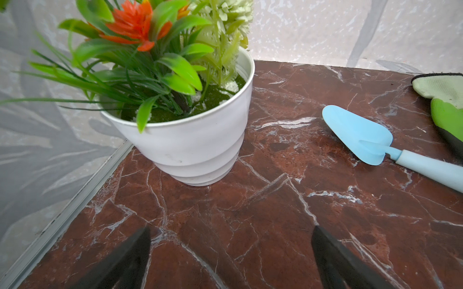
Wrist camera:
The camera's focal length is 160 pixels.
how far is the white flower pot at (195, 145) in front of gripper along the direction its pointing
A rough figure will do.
4 centimeters

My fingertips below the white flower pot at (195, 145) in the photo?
yep

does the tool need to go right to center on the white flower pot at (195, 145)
nope

